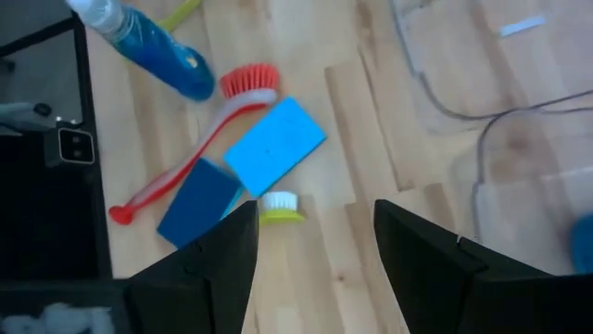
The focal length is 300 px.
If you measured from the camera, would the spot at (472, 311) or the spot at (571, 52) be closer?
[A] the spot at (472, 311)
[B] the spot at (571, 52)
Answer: A
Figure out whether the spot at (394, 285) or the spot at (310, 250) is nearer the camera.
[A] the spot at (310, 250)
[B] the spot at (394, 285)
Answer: B
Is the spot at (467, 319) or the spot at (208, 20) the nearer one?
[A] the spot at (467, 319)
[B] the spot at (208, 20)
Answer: A
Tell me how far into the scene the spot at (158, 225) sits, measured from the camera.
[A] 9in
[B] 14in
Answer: B
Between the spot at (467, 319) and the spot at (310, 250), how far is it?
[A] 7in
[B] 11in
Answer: B
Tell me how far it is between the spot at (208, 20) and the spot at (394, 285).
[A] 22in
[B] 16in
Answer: B
